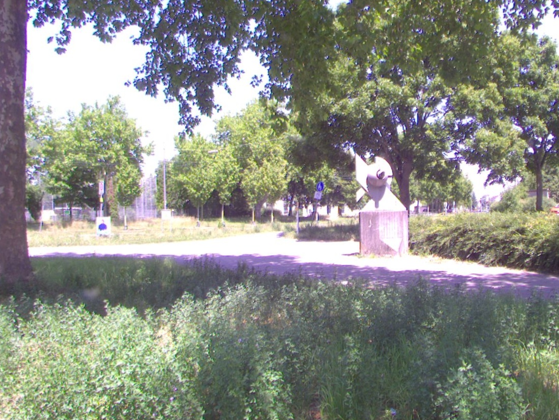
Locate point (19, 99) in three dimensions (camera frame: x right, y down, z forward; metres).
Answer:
(-4.29, -1.77, 9.02)

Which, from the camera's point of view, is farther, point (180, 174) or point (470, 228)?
point (180, 174)

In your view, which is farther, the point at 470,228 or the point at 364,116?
the point at 364,116

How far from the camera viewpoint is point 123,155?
55.4 metres

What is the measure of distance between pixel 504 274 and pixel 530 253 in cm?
115

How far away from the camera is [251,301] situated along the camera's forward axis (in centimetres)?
708

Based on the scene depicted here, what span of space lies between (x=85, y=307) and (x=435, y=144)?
1665 cm

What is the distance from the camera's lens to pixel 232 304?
280 inches

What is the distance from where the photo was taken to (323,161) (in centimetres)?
2979

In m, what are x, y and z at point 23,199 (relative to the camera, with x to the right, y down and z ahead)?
(-4.27, -0.17, 9.09)

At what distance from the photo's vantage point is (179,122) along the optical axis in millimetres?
13999

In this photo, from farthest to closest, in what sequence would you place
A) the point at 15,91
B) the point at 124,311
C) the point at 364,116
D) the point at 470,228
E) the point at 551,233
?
the point at 364,116, the point at 470,228, the point at 551,233, the point at 15,91, the point at 124,311

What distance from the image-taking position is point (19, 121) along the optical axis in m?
9.03

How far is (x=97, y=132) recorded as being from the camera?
186 ft

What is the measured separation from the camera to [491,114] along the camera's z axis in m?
21.3

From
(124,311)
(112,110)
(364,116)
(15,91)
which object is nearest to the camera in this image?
(124,311)

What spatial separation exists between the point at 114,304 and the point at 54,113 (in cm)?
5077

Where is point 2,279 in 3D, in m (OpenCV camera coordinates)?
(-4.41, 1.08, 8.68)

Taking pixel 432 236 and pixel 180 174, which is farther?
pixel 180 174

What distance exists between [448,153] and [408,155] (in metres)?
4.72

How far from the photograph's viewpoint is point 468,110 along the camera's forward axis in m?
20.4

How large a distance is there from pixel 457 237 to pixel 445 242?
40cm

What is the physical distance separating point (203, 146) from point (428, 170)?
1537 inches
